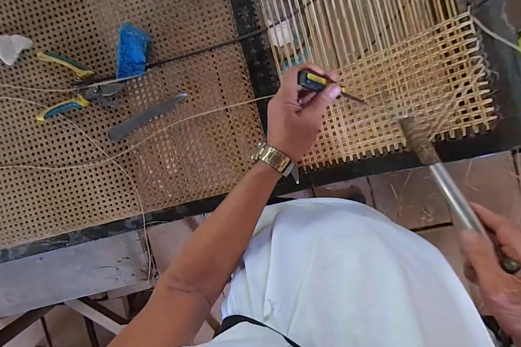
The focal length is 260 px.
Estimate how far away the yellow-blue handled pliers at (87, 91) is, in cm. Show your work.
Edges: (37, 53), (116, 105)
Physical size parallel to the image plane ≈ 19.8 cm
Size in pixels = √((116 − 37)² + (105 − 53)²) = 95 px
Distance from the camera = focal length × physical size / size in pixels = 260 × 19.8 / 95 = 54.2 cm
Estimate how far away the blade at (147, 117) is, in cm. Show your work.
Edges: (108, 138), (185, 93)
Physical size parallel to the image plane ≈ 18.9 cm
Size in pixels = √((185 − 108)² + (138 − 93)²) = 89 px
Distance from the camera = focal length × physical size / size in pixels = 260 × 18.9 / 89 = 55.2 cm
